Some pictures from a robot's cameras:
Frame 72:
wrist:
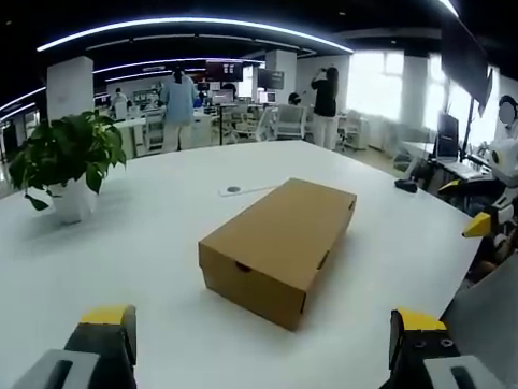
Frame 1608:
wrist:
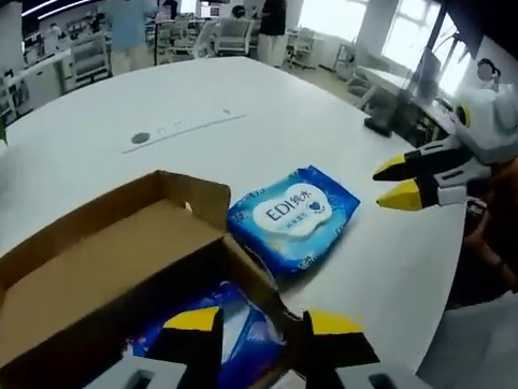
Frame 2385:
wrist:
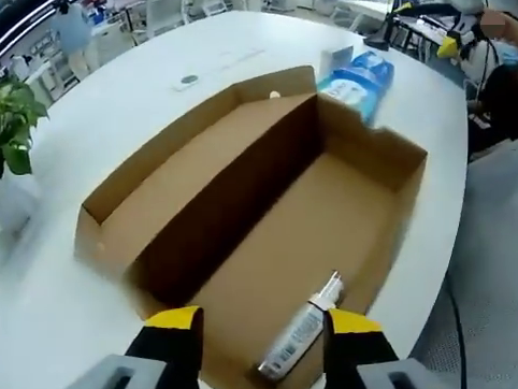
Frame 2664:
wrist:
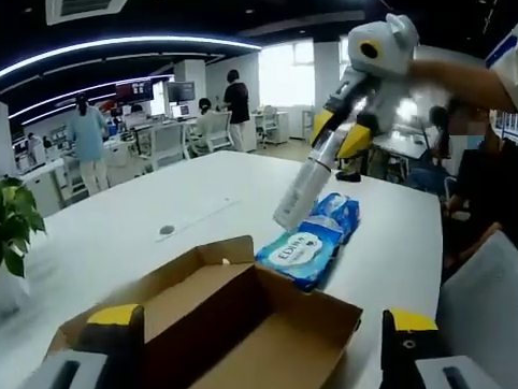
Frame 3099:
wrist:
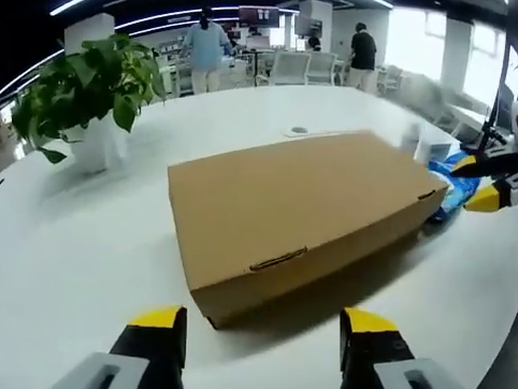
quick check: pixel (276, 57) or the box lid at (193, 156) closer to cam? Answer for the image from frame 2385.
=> the box lid at (193, 156)
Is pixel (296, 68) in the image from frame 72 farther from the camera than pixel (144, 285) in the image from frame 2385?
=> yep
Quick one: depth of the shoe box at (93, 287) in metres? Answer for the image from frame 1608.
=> 0.136 m
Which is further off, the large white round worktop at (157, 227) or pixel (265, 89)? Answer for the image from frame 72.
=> pixel (265, 89)
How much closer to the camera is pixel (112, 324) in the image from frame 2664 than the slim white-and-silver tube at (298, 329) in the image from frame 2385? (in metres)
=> 0.100 m
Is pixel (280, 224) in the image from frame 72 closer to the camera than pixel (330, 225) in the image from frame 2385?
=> nope
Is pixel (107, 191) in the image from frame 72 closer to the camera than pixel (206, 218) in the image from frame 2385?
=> nope
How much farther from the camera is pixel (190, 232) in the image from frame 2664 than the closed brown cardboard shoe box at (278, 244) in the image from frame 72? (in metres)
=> 0.236 m
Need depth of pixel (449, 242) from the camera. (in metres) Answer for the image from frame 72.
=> 0.430 m
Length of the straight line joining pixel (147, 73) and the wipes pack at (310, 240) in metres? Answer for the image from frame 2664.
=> 6.968 m
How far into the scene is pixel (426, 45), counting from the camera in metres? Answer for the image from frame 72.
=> 2.884 m
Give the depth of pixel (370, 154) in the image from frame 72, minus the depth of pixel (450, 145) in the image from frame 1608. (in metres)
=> 4.061 m
